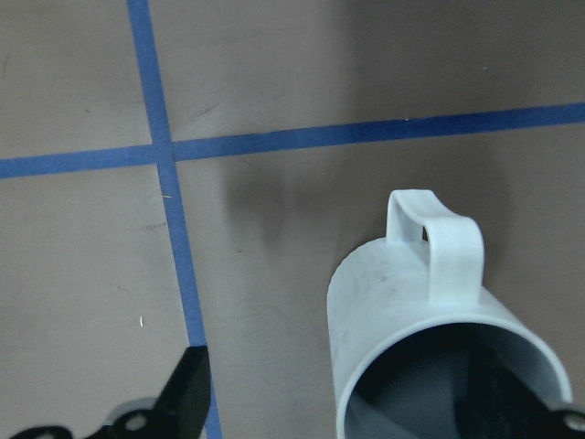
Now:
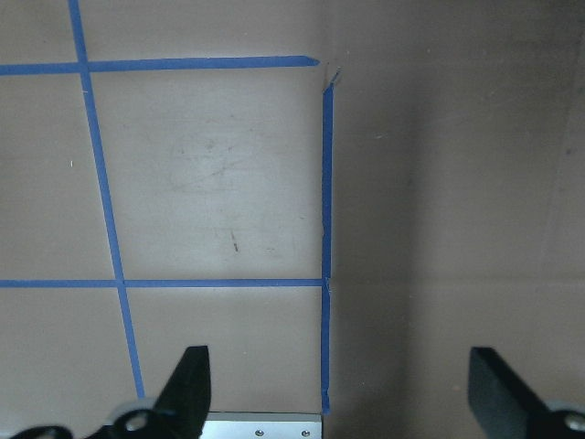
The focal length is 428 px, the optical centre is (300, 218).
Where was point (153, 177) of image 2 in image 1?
[288, 334]
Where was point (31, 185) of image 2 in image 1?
[69, 360]
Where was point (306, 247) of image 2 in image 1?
hidden
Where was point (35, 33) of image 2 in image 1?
[68, 95]
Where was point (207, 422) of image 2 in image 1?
out of view
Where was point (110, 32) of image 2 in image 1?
[215, 83]
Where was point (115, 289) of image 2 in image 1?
out of view
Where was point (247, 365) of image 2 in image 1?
out of view
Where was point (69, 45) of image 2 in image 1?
[136, 113]
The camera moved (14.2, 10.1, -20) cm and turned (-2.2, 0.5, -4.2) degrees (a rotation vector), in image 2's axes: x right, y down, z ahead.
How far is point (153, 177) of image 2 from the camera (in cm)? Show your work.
Match in image 1: (288, 334)
Lens distortion: small
Without the rotation = (288, 334) rotated by (2.2, -0.5, 4.2) degrees = (277, 315)
Shift in y = 315 - 177 = 138 px
Pixels from centre = 315 - 218 = 97 px
Depth = (focal length * move down - pixels from centre * move ahead) / shift = (428 * 10.1 - 97 * (-20)) / 138 = (4322.8 - (-1940)) / 138 = 6262.8 / 138 = 45.4 cm
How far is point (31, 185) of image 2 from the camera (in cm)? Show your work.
Match in image 1: (69, 360)
Lens distortion: small
Without the rotation = (69, 360) rotated by (2.2, -0.5, 4.2) degrees = (58, 325)
Shift in y = 325 - 185 = 140 px
Pixels from centre = 325 - 218 = 107 px
Depth = (focal length * move down - pixels from centre * move ahead) / shift = (428 * 10.1 - 107 * (-20)) / 140 = (4322.8 - (-2140)) / 140 = 6462.8 / 140 = 46.2 cm
